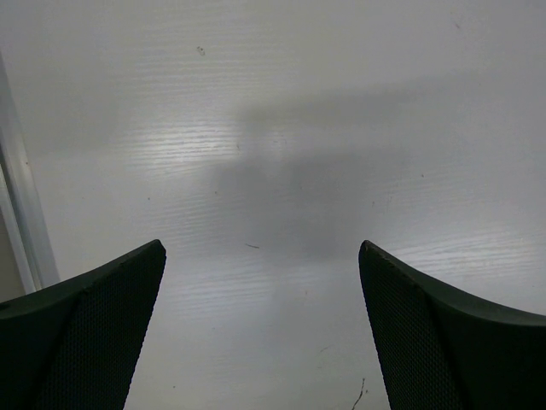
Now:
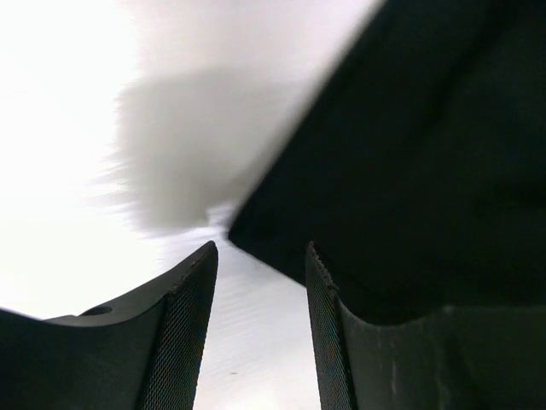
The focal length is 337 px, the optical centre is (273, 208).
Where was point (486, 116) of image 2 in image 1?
out of view
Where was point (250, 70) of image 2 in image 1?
out of view
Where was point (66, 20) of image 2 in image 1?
out of view
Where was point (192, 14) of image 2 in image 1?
out of view
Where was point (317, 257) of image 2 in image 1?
on the gripper
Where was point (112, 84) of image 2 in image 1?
out of view
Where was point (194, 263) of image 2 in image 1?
on the gripper
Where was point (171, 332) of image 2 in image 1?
on the gripper
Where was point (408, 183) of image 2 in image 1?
out of view
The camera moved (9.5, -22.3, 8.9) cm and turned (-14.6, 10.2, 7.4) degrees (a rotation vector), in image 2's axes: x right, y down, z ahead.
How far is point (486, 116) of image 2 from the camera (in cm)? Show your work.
Same point in image 1: out of view, so can't triangulate
Depth by eye ≈ 17.6 cm
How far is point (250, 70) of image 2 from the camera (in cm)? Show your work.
Same point in image 1: out of view, so can't triangulate
Depth by eye ≈ 13.9 cm
